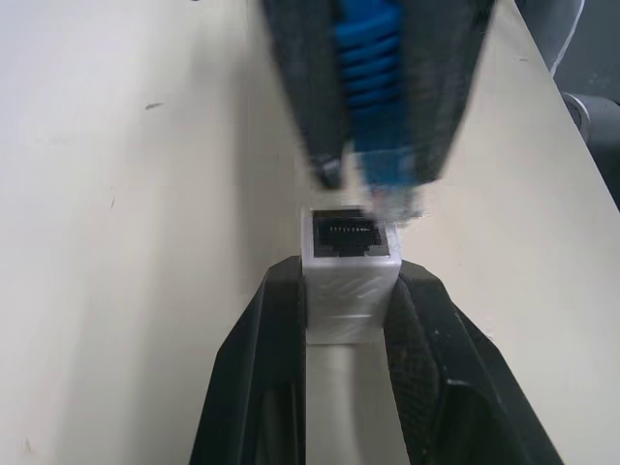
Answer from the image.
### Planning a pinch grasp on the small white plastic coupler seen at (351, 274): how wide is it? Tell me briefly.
20 millimeters, roughly.

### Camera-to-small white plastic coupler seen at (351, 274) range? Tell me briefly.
It's about 80 millimeters away.

